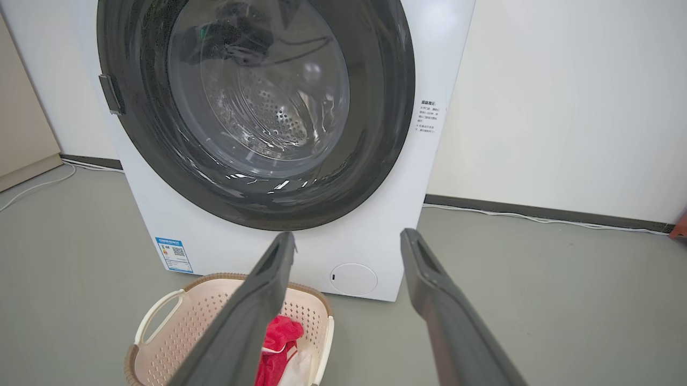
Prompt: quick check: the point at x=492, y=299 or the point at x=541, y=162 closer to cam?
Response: The point at x=492, y=299

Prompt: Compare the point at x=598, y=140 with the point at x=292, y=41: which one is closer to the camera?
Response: The point at x=292, y=41

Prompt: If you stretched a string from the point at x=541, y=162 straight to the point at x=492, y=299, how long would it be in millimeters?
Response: 519mm

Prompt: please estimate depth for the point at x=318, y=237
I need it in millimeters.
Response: 548mm

